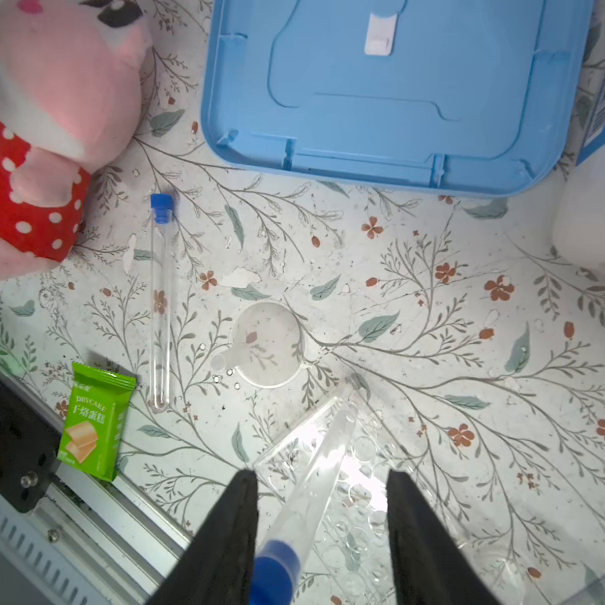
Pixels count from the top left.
Someone sharing the camera's viewpoint is told to glance toward the green packet located at column 100, row 388. With 12 o'clock straight ahead, should they glance nearer 3 o'clock or 9 o'clock?
9 o'clock.
When a scanner sweeps this picture from top to bottom, does it reach the blue cap located at column 161, row 200 earlier than the green packet located at column 100, row 388?
Yes.
In a list sorted by decreasing x-coordinate, would an object exactly at the image centre come after or before the green packet located at column 100, row 388?
Before.
